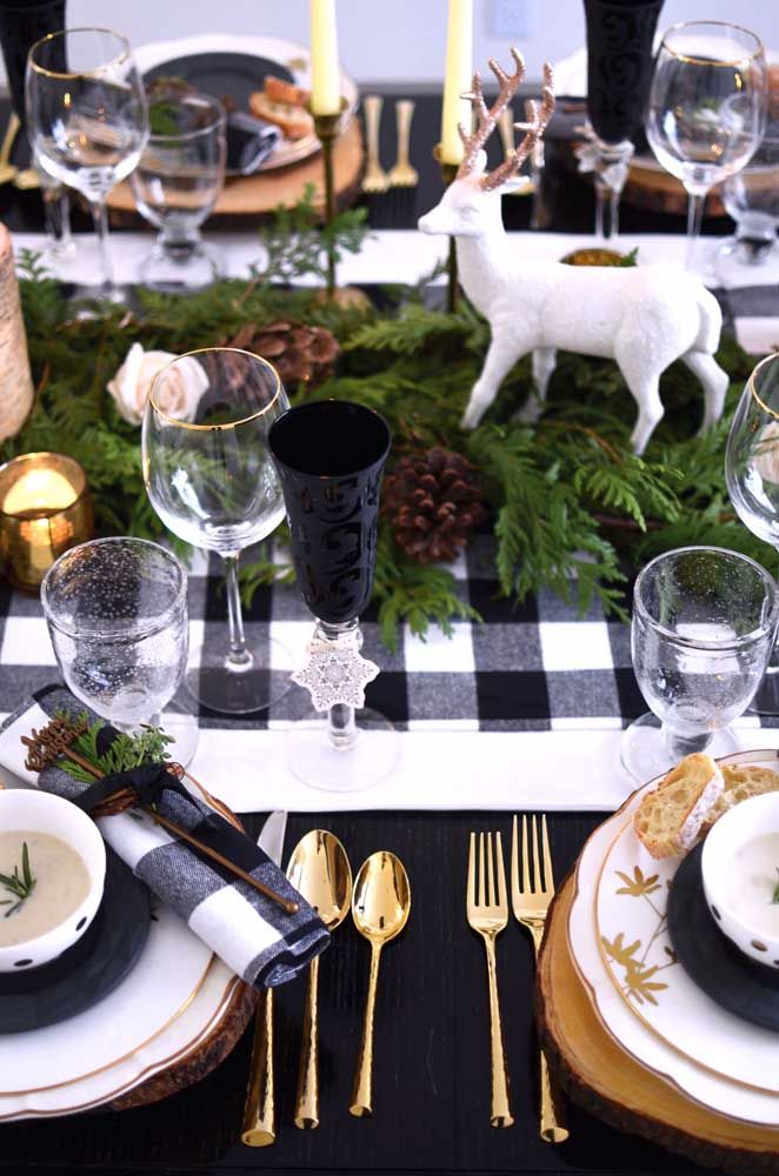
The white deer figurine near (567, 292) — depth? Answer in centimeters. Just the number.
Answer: 136.2
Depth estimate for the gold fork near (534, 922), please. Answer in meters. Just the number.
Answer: 1.151
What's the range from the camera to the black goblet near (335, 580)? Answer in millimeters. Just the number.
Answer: 1175
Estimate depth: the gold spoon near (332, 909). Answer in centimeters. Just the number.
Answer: 116.0
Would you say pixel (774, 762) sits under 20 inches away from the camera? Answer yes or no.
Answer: no
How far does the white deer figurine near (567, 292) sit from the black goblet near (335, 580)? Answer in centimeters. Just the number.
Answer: 30.4
